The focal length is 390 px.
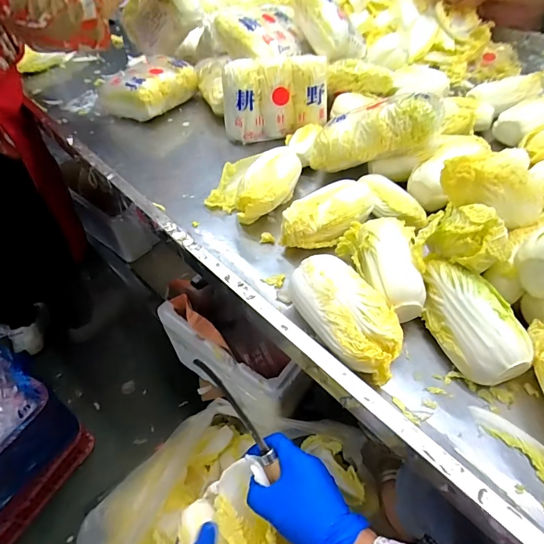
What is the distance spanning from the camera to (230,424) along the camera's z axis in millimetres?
947

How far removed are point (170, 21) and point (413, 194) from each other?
64.6 cm

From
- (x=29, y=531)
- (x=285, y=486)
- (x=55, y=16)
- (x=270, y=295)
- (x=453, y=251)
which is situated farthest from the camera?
(x=29, y=531)

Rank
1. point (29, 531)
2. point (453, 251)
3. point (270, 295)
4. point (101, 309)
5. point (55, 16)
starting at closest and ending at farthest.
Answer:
point (453, 251)
point (270, 295)
point (55, 16)
point (29, 531)
point (101, 309)

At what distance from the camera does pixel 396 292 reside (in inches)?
16.25

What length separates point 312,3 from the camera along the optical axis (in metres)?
0.704

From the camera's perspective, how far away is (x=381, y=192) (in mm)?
563

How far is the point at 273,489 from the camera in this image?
379mm

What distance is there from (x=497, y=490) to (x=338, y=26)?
74.3cm

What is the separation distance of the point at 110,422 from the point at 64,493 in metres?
0.213

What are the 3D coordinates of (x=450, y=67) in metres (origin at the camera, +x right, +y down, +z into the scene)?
(0.446, -0.510, 0.964)

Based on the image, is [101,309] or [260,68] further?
[101,309]

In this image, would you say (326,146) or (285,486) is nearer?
(285,486)

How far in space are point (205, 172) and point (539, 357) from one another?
0.550 m

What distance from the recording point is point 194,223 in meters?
0.581

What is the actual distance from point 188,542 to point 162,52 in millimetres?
924

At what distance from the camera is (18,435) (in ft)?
2.840

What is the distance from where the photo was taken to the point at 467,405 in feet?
1.290

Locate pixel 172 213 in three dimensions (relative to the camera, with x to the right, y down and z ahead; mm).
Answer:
(-154, -91, 599)

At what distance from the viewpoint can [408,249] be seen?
0.440m

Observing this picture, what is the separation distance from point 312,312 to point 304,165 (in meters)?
0.312

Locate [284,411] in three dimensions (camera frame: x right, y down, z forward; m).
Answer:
(0.029, 0.321, 0.891)

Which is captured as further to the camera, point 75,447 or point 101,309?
point 101,309
